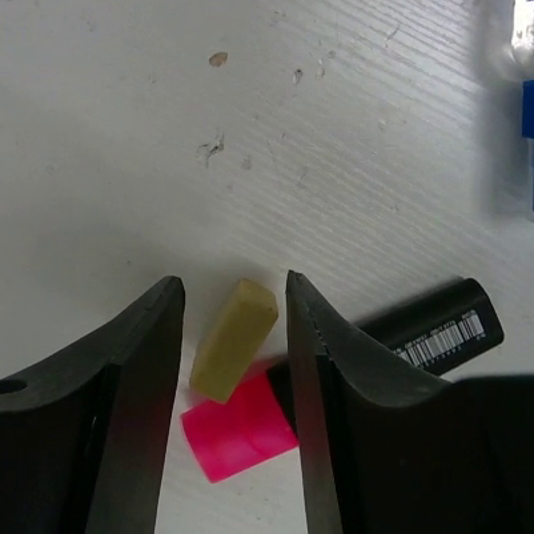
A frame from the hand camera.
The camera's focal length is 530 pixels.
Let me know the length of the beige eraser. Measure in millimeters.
37 millimetres

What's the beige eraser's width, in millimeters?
16 millimetres

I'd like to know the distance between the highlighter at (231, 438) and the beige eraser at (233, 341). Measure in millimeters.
35 millimetres

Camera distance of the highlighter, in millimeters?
164 millimetres

